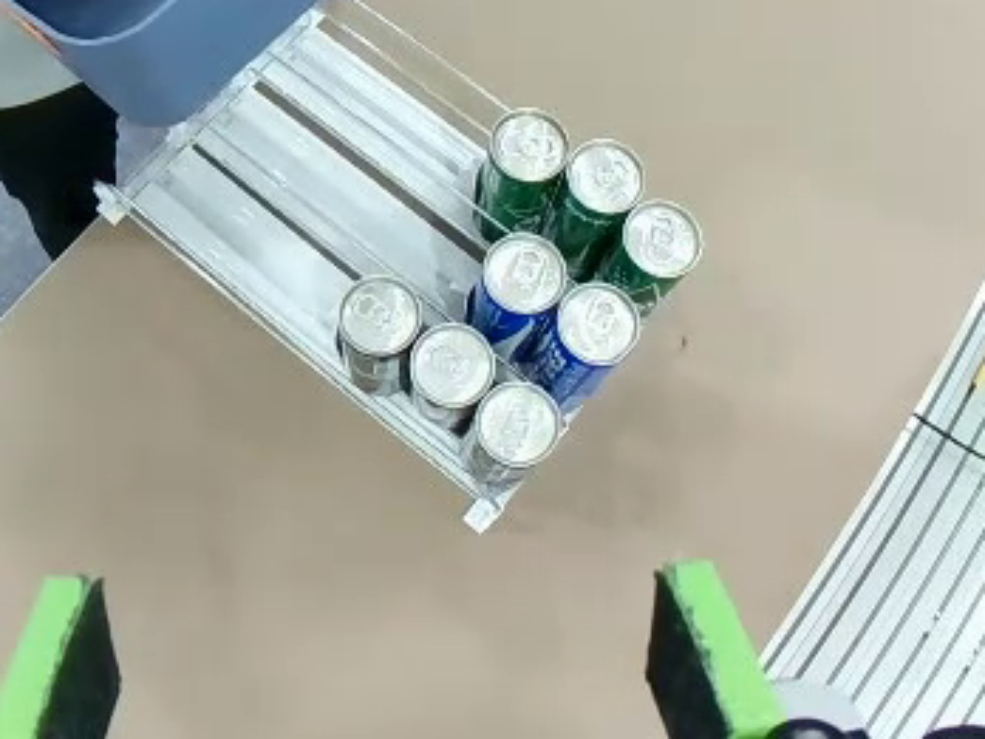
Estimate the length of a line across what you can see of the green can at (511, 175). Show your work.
True span ≈ 4.9 cm
Endpoints: (483, 166), (555, 190)
Span in the image = sqrt((555 - 483)^2 + (190 - 166)^2) = 76 px
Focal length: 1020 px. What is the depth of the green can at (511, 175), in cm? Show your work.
Distance = focal length * true span / span in the image = 1020 * 4.9 / 76 = 65.8 cm
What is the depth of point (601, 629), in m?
0.679
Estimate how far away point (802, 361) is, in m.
0.743
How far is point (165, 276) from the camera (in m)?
0.758
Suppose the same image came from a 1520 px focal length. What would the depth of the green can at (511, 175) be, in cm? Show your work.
Distance = focal length * true span / span in the image = 1520 * 4.9 / 76 = 98.0 cm
